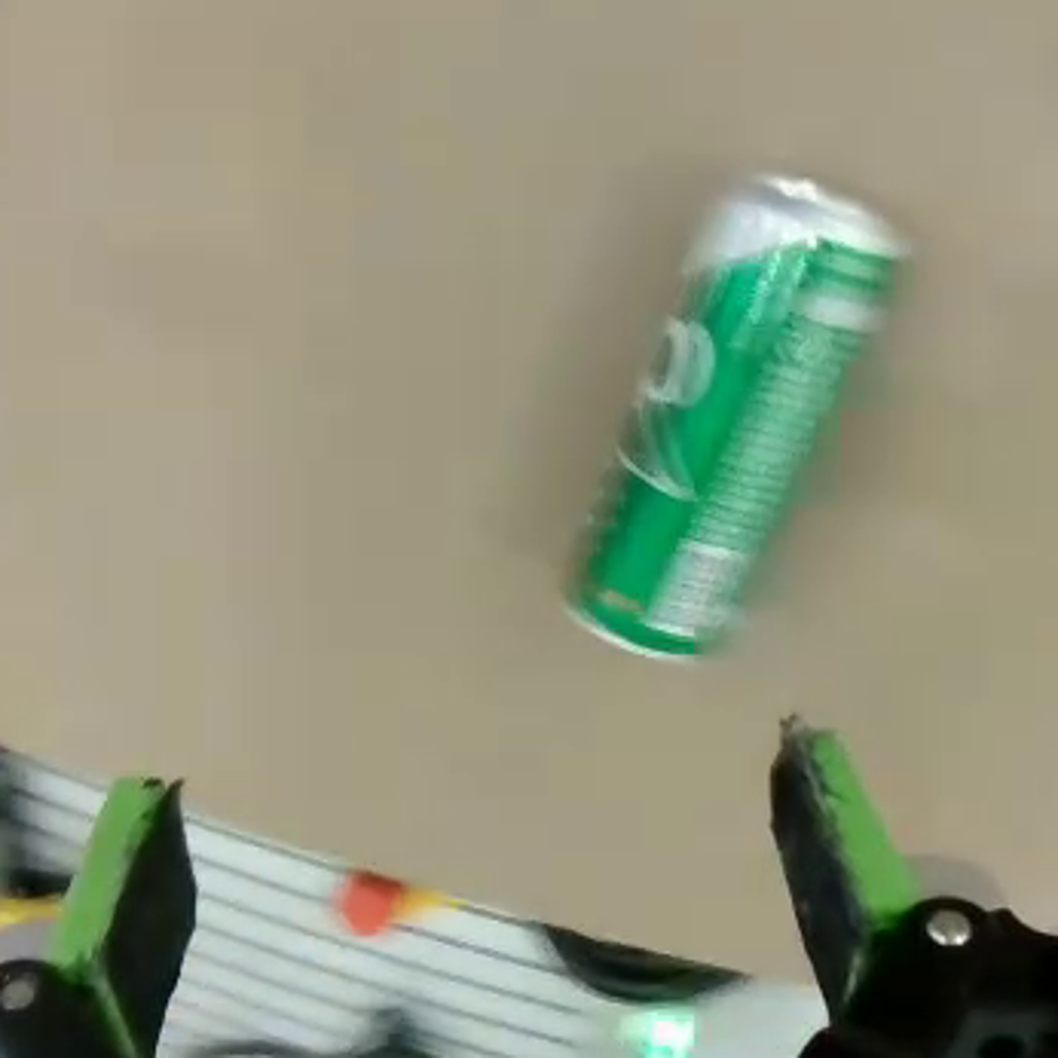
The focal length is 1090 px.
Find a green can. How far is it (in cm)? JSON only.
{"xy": [787, 276], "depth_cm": 27.3}
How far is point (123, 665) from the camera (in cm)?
44.6
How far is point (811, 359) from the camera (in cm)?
28.1
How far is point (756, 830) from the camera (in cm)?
38.2
